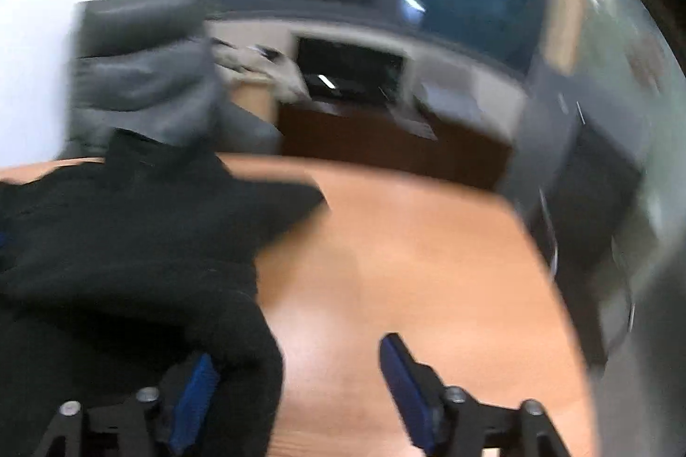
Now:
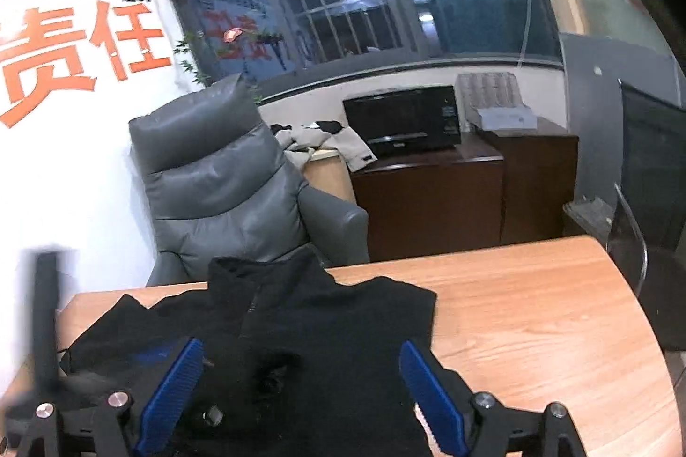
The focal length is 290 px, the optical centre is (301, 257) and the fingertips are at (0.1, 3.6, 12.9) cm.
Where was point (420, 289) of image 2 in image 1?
[310, 184]
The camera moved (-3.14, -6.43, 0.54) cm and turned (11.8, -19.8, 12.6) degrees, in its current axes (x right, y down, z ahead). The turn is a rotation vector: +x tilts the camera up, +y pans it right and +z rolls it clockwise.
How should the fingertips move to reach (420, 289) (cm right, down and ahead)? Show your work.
Same point in image 1: (310, 184)
Lens distortion: small
Without the rotation = (310, 184) rotated by (-11.8, 19.8, -12.6) degrees = (403, 231)
Parallax in y = 231 − 289 = -58 px
Pixels from centre = 231 − 257 = -26 px
Depth = (focal length × move down − pixels from centre × move ahead) / parallax = (290 × (-6.43) − (-26) × 0.54) / (-58) = (-1864.7 − (-14.04)) / (-58) = -1850.66 / (-58) = 31.9 cm
Right of the camera ≈ 14.0 cm
Down from the camera ≈ 3.7 cm
From the fingertips = (right, down, depth) − fingertips = (14.0, 3.7, 31.9) − (0.1, 3.6, 12.9) = (13.9, 0.1, 19.0) cm
Between the fingers? no
